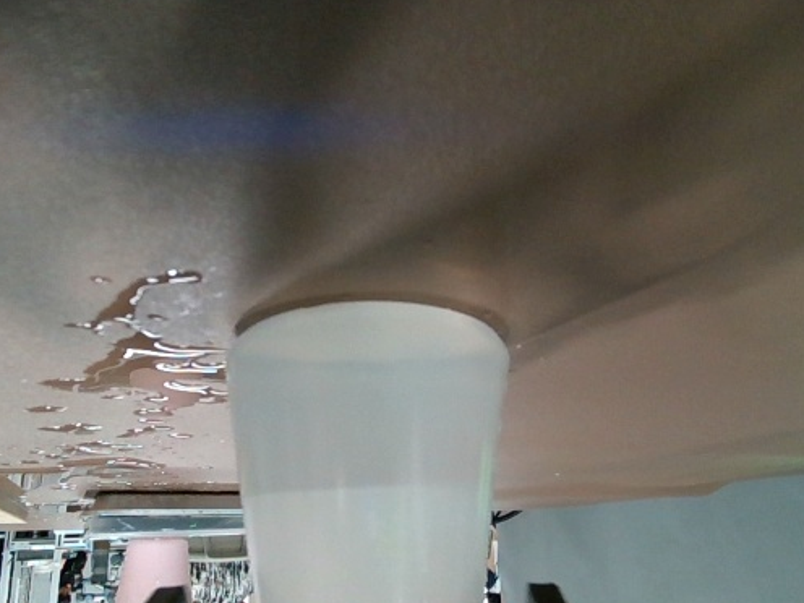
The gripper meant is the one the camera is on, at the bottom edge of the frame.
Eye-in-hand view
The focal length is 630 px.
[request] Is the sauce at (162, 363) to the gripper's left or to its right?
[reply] My answer: left.
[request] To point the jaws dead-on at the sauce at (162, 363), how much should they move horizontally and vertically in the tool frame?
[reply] Move the gripper 5.5 cm left and 6.0 cm up.
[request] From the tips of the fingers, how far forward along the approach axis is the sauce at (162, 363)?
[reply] The sauce at (162, 363) is 1.6 cm ahead.
